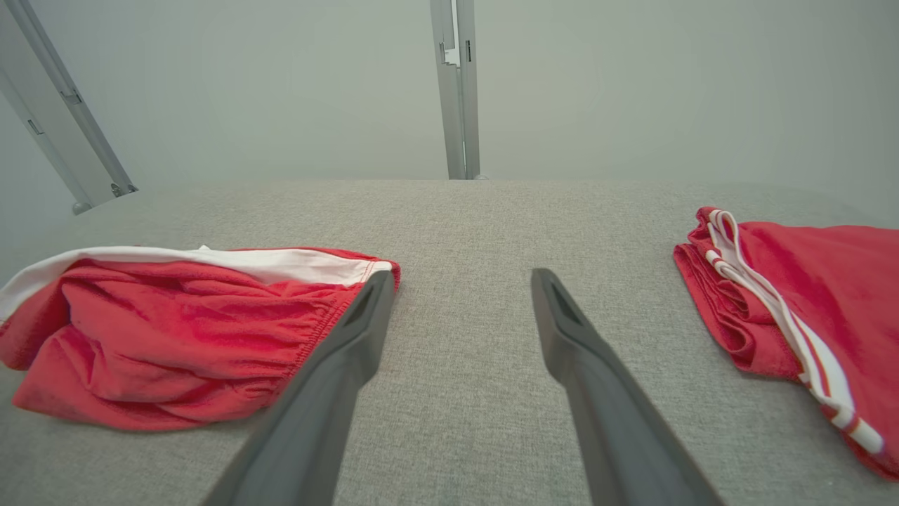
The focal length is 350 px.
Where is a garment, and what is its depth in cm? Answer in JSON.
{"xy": [160, 338], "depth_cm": 18.1}
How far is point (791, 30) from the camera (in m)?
0.52
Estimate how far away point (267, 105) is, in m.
0.76
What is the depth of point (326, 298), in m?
0.20
